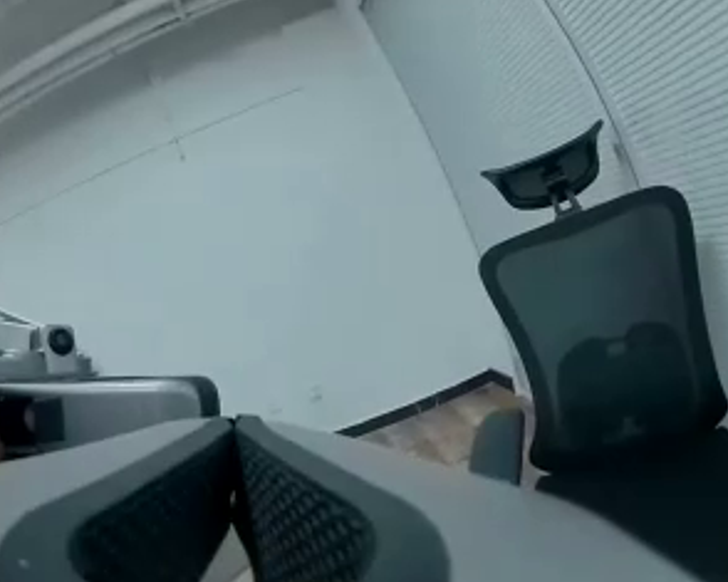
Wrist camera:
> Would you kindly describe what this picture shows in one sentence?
A tilted view from a gripper with two textured dark fingers shows a plain white wall, a black mesh office chair with a headrest on the right, and a pale device with a round dark lens-like part on the left.
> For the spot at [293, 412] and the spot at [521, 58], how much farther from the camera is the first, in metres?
How much farther the spot at [293, 412] is than the spot at [521, 58] from the camera: 1.1 meters.
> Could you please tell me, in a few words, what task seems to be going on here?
No clear task; the gripper appears empty.
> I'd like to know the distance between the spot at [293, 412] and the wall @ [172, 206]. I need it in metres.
The straight-line distance between the spot at [293, 412] and the wall @ [172, 206] is 1.5 meters.
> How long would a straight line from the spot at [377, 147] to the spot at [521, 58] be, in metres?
The segment joining the spot at [377, 147] and the spot at [521, 58] has a length of 1.2 meters.
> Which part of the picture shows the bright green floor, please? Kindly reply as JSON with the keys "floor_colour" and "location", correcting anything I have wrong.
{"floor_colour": "brownish tan, not bright green", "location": "lower middle, at the foot of the wall"}
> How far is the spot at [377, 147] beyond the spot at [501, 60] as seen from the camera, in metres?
The offset in depth of the spot at [377, 147] relative to the spot at [501, 60] is 1.0 meters.
